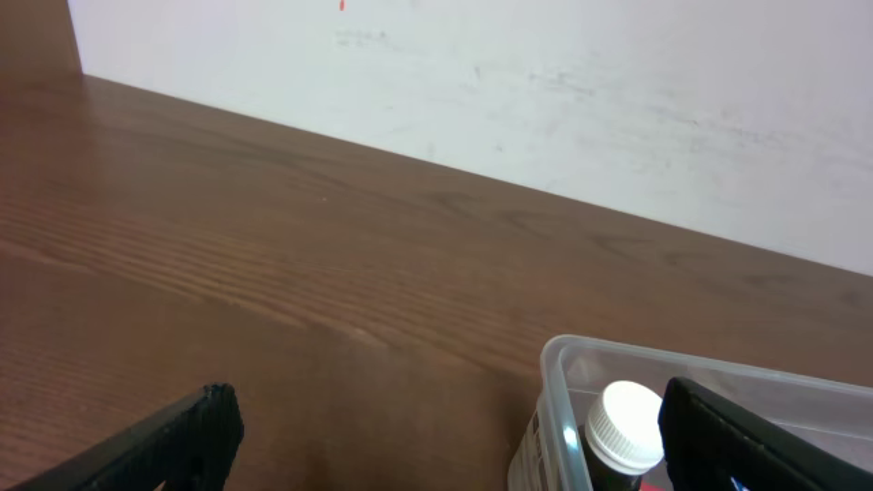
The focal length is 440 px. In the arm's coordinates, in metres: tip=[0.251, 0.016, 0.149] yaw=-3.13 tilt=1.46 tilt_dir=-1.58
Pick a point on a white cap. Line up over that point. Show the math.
White cap: pixel (622, 434)
Going straight down, the gripper lands: below the image
Offset right in the image ~ 0.080 m
Offset up in the image ~ 0.036 m
Image right, in the arm's axes = (cos(yaw), sin(yaw)) = (cos(-3.13), sin(-3.13)) = (-1.000, -0.012)
Image up, in the arm's axes = (-sin(yaw), cos(yaw)) = (0.012, -1.000)
Move = offset right * image right + offset up * image up = 0.080 * (-1.000, -0.012) + 0.036 * (0.012, -1.000) = (-0.080, -0.037) m
New position = tip + move = (0.251, 0.016) + (-0.080, -0.037) = (0.171, -0.021) m
Distance to move = sqrt((-0.080)**2 + (-0.037)**2) = 0.088 m
Lined up before moving (within 0.02 m)? 0.088 >= 0.02, so no
